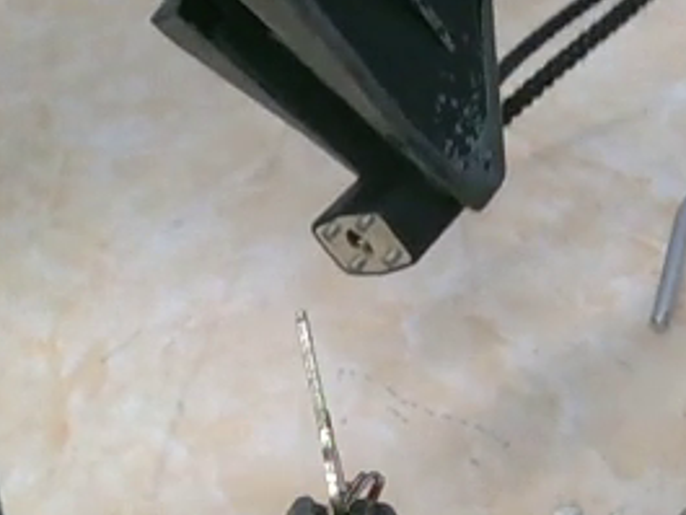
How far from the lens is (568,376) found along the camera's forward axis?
1.124 feet

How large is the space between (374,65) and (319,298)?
0.179 metres

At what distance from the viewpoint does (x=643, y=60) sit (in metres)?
0.450

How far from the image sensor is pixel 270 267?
0.402 meters

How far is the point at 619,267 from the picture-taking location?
37.2cm

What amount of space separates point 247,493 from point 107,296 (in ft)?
0.377

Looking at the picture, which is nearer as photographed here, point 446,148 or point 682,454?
point 446,148

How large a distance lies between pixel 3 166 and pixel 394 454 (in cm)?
24.6

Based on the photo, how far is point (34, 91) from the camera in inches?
20.10

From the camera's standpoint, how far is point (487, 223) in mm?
399

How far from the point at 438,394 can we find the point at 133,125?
0.214 m

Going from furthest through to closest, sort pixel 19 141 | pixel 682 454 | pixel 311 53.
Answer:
pixel 19 141, pixel 682 454, pixel 311 53

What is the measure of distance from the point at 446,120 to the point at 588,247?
16.8cm

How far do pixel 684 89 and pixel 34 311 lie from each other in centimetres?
28.3

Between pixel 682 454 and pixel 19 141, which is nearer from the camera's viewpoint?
pixel 682 454

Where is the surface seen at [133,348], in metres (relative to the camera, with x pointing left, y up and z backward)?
(0.079, -0.035, -0.385)

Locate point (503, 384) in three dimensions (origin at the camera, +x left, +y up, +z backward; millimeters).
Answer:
(-55, -44, -345)

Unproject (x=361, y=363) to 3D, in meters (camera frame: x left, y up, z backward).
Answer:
(-0.007, -0.038, -0.361)

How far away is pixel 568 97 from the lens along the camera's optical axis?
441mm

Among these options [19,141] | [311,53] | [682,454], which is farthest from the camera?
[19,141]

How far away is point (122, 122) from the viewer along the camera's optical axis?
0.482 meters

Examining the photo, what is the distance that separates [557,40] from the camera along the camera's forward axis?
46.8 cm
